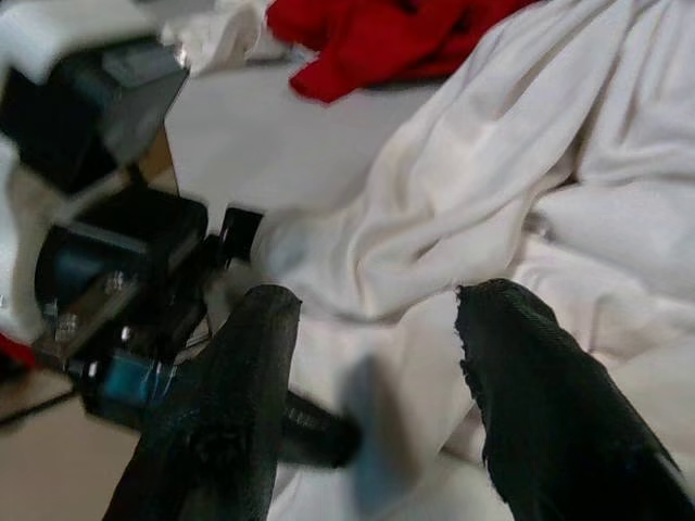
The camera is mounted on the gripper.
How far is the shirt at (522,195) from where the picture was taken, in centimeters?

Maybe 17.3 centimeters.

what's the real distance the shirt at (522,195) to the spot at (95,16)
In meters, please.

~0.151 meters

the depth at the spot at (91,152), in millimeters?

Approximately 111 millimeters.

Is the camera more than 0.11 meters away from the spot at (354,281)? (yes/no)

Yes.

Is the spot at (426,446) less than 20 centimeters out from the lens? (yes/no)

Yes.

